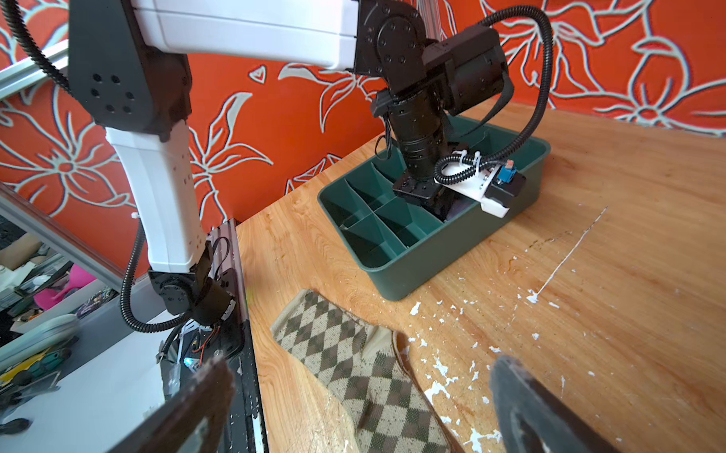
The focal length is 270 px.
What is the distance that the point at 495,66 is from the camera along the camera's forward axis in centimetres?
26.5

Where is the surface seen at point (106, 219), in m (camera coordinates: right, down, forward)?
(-0.576, -0.016, 0.601)

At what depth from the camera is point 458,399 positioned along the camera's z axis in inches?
11.11

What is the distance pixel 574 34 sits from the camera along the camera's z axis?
47.8 cm

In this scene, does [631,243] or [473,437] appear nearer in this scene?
[473,437]

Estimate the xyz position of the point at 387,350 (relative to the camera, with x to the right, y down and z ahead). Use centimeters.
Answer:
(2.8, 13.4, 31.6)

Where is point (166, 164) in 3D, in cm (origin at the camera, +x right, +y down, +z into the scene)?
(-21.0, -6.2, 28.5)

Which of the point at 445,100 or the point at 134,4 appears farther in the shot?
the point at 445,100

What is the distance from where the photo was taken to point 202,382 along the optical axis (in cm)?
8.0

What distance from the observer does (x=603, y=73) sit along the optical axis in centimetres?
47.4

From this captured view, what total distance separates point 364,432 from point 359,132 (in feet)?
2.27

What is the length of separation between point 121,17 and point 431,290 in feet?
1.32

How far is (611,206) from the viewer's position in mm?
362

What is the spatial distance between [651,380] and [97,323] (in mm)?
914

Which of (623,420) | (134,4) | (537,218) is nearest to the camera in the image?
(134,4)

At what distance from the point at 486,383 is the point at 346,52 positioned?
0.33 meters

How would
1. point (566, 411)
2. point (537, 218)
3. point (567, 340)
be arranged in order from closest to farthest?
point (566, 411), point (567, 340), point (537, 218)

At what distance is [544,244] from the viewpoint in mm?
360

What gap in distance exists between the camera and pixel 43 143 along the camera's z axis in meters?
0.50

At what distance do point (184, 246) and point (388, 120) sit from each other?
0.980ft

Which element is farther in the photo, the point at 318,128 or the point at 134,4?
the point at 318,128

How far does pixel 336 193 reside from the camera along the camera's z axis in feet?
1.63

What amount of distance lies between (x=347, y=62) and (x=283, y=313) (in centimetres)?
33.9
